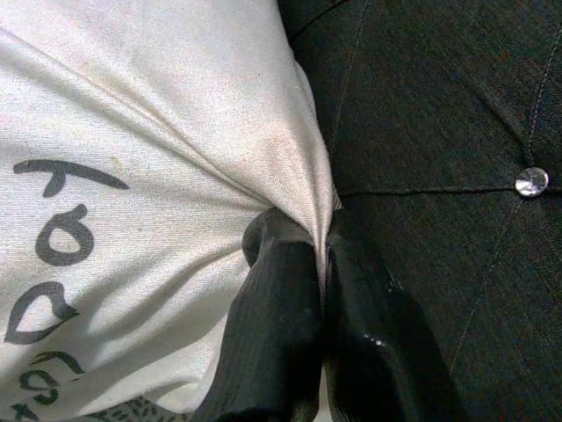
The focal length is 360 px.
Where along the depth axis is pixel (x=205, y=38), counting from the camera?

110 millimeters

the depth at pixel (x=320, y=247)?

81 millimeters

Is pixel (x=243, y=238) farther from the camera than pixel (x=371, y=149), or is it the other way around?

Pixel (x=371, y=149)

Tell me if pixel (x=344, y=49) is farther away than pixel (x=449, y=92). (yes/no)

Yes

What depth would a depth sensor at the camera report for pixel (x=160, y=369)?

119 millimeters

